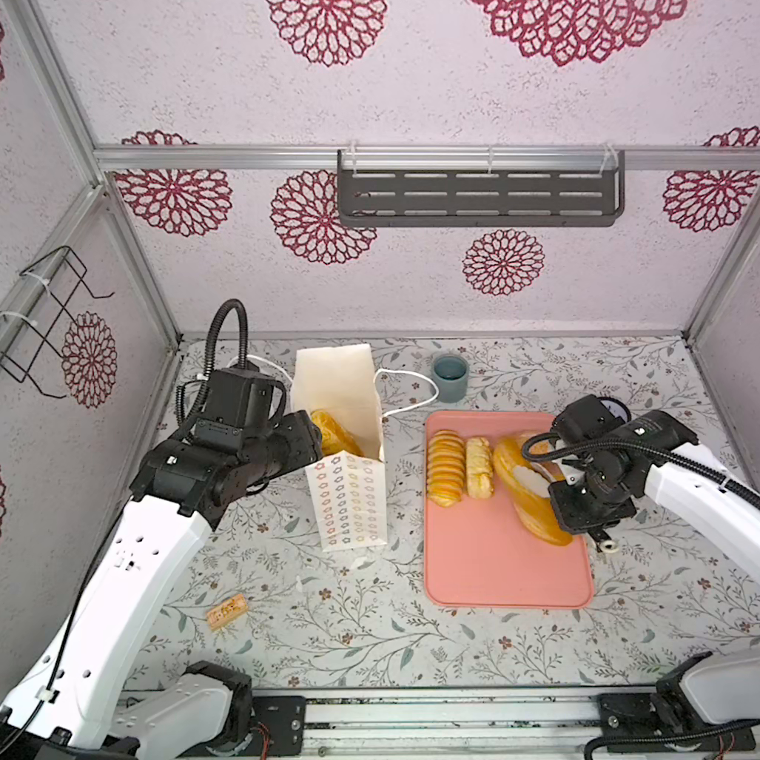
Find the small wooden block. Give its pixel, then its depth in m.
(236, 607), 0.846 m
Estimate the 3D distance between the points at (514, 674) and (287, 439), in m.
0.483
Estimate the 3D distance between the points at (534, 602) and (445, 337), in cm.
61.0
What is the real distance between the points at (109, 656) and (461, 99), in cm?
87.8
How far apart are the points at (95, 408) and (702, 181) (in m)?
1.178
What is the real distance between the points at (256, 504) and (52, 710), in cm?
59.3
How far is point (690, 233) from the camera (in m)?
1.094
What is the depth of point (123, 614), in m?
0.421
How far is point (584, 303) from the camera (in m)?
1.237
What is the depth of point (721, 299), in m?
1.171
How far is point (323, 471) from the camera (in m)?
0.742
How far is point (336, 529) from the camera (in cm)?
87.3
